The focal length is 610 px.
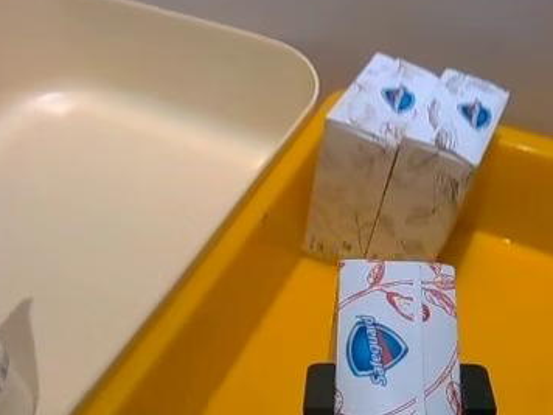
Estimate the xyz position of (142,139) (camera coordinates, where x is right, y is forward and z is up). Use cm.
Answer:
(-8.9, 43.3, 4.5)

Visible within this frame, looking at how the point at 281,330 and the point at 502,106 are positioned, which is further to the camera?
the point at 281,330

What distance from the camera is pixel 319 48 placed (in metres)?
0.361

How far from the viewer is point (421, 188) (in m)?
0.274

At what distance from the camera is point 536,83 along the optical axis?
304 mm

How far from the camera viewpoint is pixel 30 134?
1.449 feet

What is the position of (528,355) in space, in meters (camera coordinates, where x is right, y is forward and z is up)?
(0.129, 0.295, -0.075)

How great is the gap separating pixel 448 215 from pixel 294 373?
0.108m

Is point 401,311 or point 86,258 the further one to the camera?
point 86,258

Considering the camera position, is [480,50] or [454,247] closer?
[480,50]

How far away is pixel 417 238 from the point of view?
0.296 metres

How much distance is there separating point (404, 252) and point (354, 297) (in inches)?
5.92

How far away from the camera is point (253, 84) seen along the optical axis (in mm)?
389

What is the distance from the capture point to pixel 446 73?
29.4cm

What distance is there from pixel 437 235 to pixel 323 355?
8.3 centimetres

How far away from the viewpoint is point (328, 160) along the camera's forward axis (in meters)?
0.288

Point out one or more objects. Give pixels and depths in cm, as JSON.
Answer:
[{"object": "cream bin", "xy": [92, 95], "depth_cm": 45.7}]

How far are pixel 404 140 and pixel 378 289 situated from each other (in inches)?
4.50
